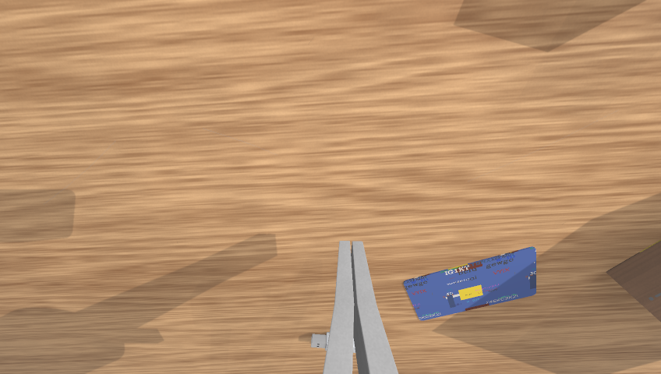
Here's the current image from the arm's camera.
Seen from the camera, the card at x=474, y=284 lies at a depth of 7 inches.
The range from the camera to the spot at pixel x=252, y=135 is 5 inches.
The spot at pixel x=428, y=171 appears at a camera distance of 5 inches.
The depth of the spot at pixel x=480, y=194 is 6 inches.
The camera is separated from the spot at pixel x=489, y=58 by 4 inches.
